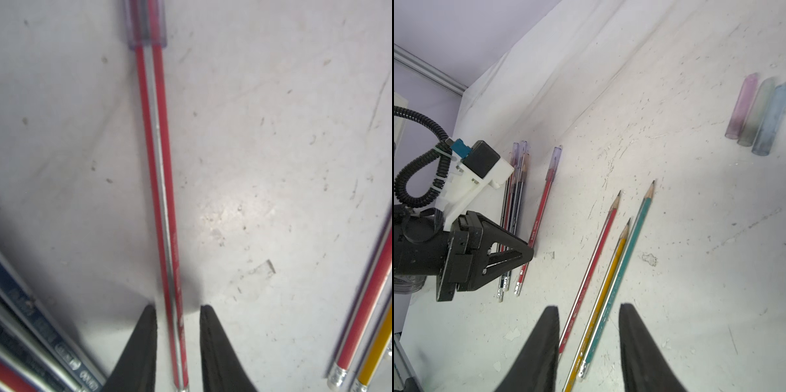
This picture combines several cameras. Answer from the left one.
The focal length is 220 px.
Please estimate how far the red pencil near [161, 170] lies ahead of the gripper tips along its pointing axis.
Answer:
0.8 cm
